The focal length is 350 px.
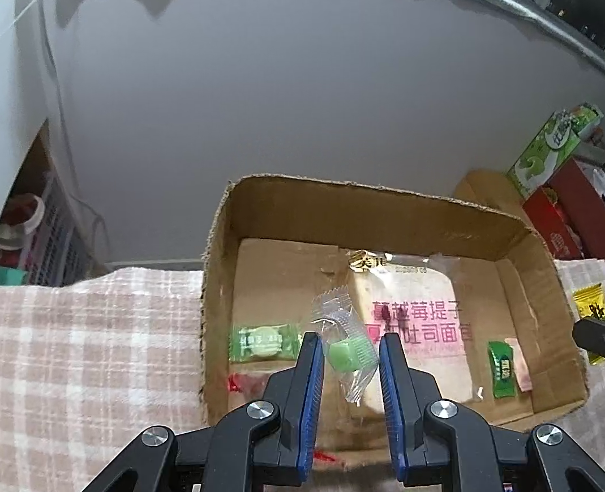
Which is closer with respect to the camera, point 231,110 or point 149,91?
point 149,91

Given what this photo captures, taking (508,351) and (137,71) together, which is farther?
(137,71)

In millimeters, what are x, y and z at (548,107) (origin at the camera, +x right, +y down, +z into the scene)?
(579, -345, 640)

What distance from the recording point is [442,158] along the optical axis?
765 millimetres

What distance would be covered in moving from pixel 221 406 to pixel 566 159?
877mm

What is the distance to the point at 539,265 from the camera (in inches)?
9.74

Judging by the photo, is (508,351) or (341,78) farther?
(341,78)

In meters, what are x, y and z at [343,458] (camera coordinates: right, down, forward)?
(0.016, 0.098, 0.138)

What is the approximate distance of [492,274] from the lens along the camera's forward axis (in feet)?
0.948

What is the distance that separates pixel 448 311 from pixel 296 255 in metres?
0.118

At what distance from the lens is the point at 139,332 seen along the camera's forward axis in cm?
21.3

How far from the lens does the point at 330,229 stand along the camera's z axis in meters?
0.261

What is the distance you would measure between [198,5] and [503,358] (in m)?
0.581

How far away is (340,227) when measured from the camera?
260 millimetres

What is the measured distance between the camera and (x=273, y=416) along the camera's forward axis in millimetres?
79

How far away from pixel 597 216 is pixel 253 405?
0.837 metres

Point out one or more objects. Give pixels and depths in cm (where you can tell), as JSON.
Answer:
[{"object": "open cardboard box", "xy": [545, 263], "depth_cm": 24.0}, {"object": "clear twist wrapper", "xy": [350, 352]}]

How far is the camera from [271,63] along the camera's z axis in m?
0.520
